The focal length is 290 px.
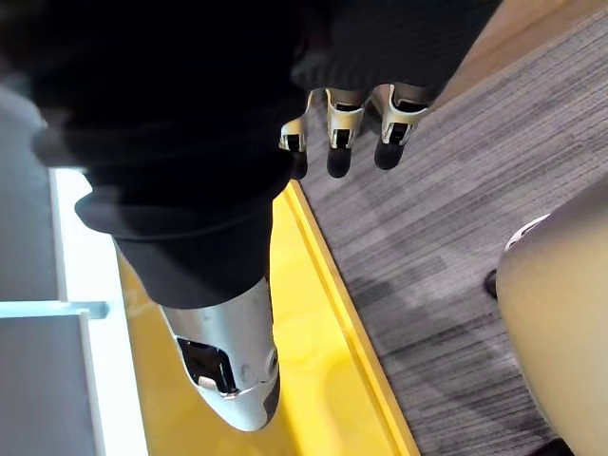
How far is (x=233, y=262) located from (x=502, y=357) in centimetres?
61.4

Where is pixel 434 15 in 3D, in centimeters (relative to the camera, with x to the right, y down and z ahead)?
(2.7, -4.4, 5.6)

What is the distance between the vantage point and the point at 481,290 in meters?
0.54

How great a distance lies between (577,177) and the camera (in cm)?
50.3

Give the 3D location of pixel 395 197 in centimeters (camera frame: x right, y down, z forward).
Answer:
(22.2, -9.2, 64.5)

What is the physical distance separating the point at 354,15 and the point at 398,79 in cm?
2.5

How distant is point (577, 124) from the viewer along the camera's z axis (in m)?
0.52

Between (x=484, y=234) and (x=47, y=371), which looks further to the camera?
(x=47, y=371)

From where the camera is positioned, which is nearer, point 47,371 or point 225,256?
point 225,256

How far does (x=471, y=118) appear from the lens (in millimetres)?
603

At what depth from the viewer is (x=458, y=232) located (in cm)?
57.4

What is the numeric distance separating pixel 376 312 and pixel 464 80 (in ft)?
1.68

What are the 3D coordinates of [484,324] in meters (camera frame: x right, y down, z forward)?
(0.347, 0.159, 0.528)

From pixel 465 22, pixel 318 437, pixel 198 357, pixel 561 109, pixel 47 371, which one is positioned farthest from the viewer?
pixel 47 371

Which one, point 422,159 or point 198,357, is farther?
point 422,159

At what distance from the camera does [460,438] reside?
0.52 m

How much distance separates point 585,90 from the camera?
52.0 cm

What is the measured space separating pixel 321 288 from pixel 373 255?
24.3 cm

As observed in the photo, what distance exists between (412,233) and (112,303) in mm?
992

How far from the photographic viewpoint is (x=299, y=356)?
1.440 ft

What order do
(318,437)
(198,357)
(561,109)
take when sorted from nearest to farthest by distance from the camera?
(198,357), (318,437), (561,109)

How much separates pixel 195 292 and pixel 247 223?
0.86 inches

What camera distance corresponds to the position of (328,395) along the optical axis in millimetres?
409
